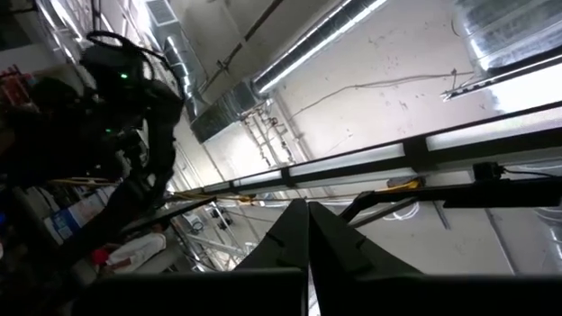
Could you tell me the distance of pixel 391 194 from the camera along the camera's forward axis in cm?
104.2

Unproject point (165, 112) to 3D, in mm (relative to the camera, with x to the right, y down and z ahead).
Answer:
(-198, -78, 500)

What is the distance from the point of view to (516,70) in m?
1.458

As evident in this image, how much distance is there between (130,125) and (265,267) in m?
0.465

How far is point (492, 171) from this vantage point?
0.755 meters

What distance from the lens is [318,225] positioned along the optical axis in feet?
0.277

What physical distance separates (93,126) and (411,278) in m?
0.491

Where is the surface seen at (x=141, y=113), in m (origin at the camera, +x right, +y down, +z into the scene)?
(-0.222, -0.070, 0.466)

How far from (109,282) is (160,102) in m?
0.494

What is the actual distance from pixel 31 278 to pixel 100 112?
1.510 ft

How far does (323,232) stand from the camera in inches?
3.14

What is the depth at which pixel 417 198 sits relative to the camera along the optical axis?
37.51 inches

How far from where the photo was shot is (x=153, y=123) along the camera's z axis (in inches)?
19.63

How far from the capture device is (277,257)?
0.064 meters

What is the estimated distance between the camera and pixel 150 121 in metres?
0.489

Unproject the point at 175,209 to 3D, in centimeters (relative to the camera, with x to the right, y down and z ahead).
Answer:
(-44.1, 21.4, 121.1)

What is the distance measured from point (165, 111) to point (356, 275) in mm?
502
